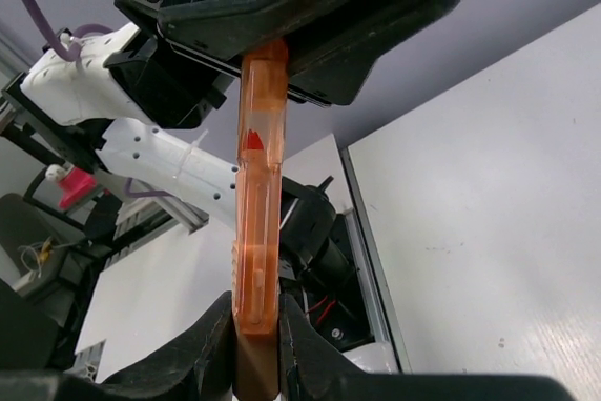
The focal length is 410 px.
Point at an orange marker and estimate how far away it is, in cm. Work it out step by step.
Pixel: (263, 67)
Opposite edges: (237, 223), (278, 225)
Span in the image = sqrt((278 - 237)^2 + (225 - 223)^2) = 41 px
Physical span ≈ 1.1 cm
Depth = focal length * physical span / span in the image = 410 * 1.1 / 41 = 11.0 cm
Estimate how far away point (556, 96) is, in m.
0.475
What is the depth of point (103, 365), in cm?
70.7
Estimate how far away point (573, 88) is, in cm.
46.8
